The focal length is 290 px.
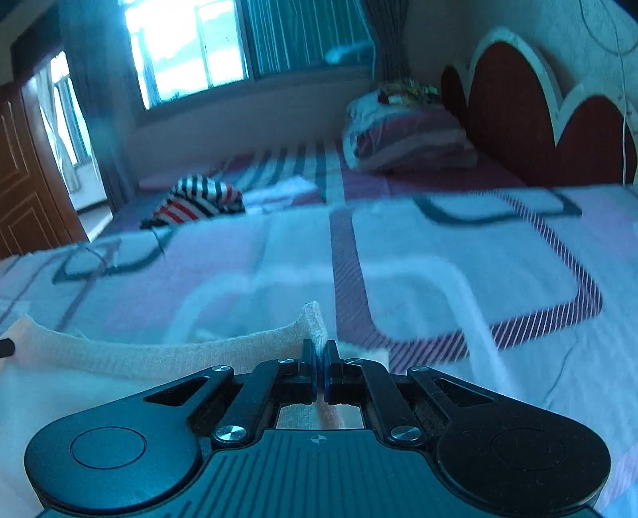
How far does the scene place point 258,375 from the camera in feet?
0.277

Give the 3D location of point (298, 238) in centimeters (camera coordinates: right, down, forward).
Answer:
(-2.1, -3.8, 31.0)

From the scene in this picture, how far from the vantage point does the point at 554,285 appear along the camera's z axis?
0.654 feet

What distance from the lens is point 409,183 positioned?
39.84 inches

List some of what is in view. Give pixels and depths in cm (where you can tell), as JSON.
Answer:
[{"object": "cream garment", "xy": [168, 353]}, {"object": "patterned bedspread", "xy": [459, 255], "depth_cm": 25.2}]

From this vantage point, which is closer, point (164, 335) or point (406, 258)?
point (164, 335)

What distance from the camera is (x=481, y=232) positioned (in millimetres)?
274

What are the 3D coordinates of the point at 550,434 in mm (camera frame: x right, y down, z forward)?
(53, 36, 44)

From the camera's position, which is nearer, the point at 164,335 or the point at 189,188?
the point at 164,335

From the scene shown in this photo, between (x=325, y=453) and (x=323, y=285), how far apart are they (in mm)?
200

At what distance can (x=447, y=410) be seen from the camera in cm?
6.1

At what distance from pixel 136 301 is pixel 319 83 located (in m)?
1.692

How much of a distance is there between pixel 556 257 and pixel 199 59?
92.00 inches

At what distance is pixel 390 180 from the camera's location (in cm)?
105.2

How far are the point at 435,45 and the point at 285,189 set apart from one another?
134.5 centimetres

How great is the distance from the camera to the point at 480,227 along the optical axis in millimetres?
282

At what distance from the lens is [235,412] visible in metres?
0.064
